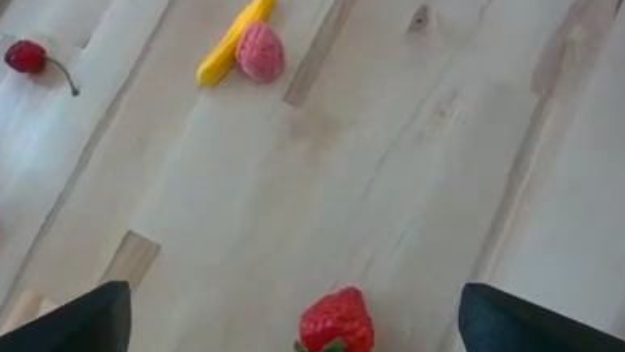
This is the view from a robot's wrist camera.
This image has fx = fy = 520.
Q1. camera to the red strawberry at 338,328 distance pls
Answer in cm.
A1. 21.1 cm.

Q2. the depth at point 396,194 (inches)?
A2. 10.1 in.

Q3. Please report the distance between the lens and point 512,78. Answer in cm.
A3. 26.7 cm.

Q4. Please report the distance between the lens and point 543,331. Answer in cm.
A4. 8.4 cm.

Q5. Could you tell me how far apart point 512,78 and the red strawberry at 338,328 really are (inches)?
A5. 5.9 in.

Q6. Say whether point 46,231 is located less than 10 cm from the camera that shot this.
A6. Nope.

